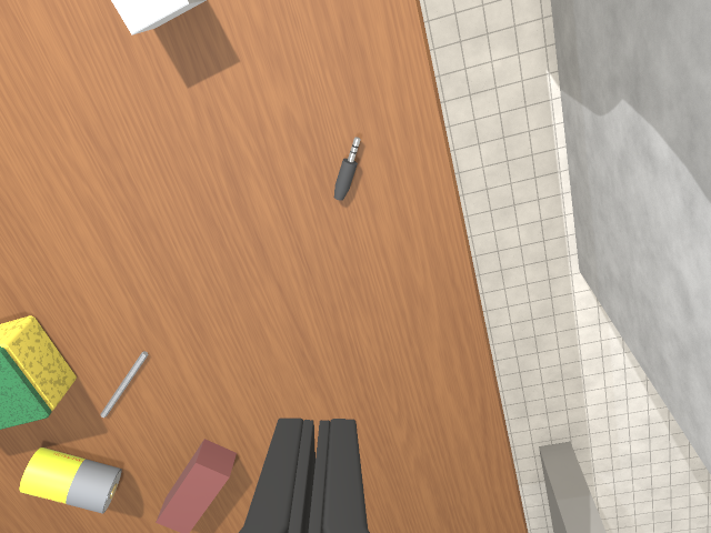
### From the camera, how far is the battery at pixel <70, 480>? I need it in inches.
Approximately 16.2 inches.

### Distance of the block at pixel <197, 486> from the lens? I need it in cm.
Maybe 41.4 centimetres.

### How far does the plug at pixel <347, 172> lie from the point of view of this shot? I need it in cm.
Estimated at 31.0 centimetres.

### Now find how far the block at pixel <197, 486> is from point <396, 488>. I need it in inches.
Looks like 5.9 inches.

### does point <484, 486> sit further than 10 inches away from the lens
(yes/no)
yes

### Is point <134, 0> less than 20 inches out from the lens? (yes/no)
yes

